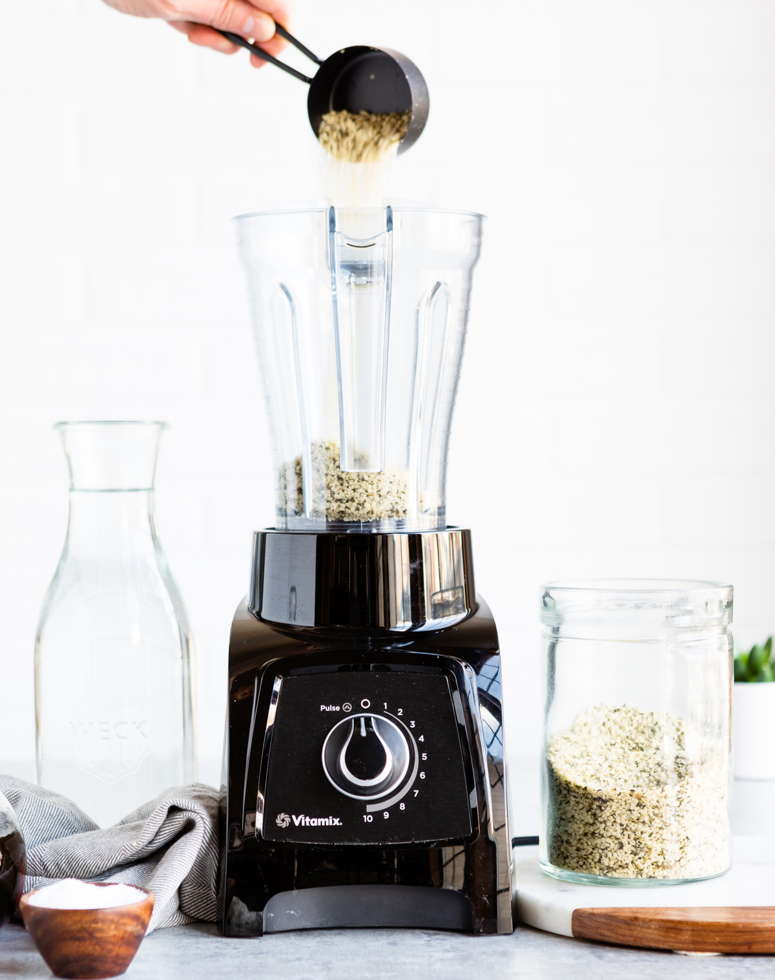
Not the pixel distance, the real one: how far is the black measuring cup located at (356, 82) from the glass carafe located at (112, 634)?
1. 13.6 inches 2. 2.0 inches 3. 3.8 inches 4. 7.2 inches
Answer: 1.
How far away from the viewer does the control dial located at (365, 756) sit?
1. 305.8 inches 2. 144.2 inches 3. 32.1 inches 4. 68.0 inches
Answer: 3.
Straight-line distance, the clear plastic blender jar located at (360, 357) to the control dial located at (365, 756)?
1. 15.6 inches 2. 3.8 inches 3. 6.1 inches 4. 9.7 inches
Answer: 4.
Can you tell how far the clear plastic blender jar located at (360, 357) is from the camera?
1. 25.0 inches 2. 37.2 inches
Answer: 2.
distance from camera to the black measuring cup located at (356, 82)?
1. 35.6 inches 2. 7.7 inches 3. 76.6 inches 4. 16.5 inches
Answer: 1.
